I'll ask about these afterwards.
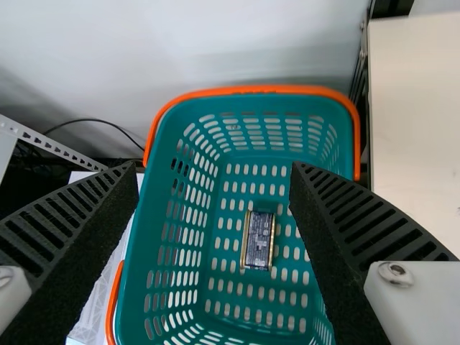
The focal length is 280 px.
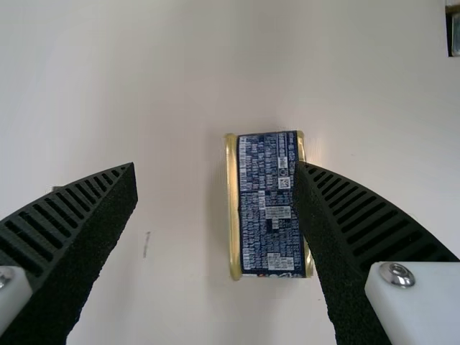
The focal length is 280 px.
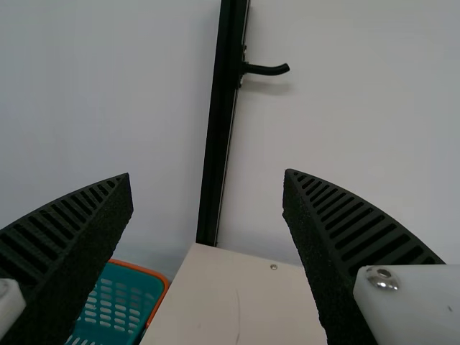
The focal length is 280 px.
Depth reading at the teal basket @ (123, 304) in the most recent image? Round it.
About 58 cm.
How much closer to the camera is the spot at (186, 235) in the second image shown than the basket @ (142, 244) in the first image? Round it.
11 cm.
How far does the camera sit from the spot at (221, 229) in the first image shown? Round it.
About 54 cm.
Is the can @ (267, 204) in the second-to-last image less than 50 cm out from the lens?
Yes.
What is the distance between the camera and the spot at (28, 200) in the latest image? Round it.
About 70 cm.
